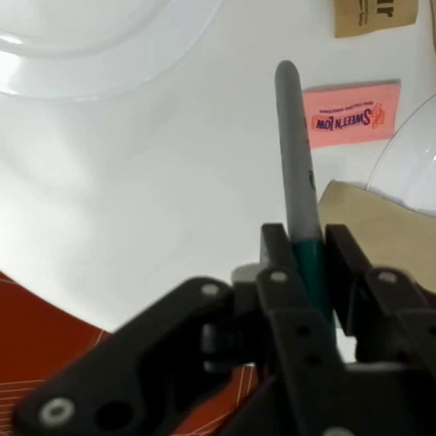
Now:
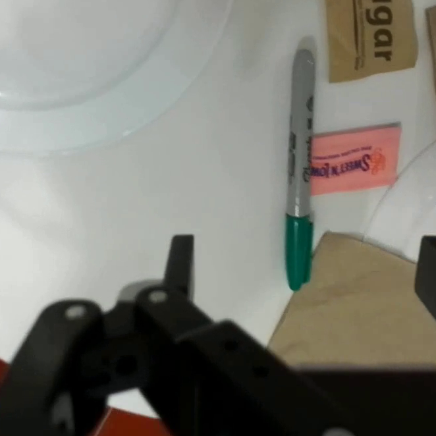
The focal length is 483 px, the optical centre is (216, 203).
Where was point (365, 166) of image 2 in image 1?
[366, 121]
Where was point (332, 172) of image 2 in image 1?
[336, 125]
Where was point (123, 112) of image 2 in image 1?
[142, 65]
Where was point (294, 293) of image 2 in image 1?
hidden
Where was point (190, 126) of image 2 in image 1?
[204, 79]
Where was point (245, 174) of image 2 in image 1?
[255, 126]
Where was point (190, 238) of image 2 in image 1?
moved
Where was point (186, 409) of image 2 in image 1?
on the gripper
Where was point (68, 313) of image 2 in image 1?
on the gripper
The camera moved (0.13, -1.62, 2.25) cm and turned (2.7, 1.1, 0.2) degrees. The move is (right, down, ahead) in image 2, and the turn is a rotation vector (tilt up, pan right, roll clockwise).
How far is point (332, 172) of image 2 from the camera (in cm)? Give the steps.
In image 1: (336, 125)
Lens distortion: small
With the camera's turn undone = (336, 125) rotated by (-2.7, -1.1, -0.2) degrees = (325, 148)
Parallax in y = 148 − 172 = -24 px
Pixels from centre = 148 − 203 = -55 px
Depth = (focal length × move down − pixels from centre × move ahead) / parallax = (483 × (-1.62) − (-55) × 2.25) / (-24) = (-782.46 − (-123.75)) / (-24) = -658.71 / (-24) = 27.4 cm
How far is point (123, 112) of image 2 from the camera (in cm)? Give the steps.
In image 1: (142, 65)
Lens distortion: small
With the camera's turn undone = (142, 65) rotated by (-2.7, -1.1, -0.2) degrees = (133, 89)
Parallax in y = 89 − 112 = -23 px
Pixels from centre = 89 − 203 = -114 px
Depth = (focal length × move down − pixels from centre × move ahead) / parallax = (483 × (-1.62) − (-114) × 2.25) / (-23) = (-782.46 − (-256.5)) / (-23) = -525.96 / (-23) = 22.9 cm
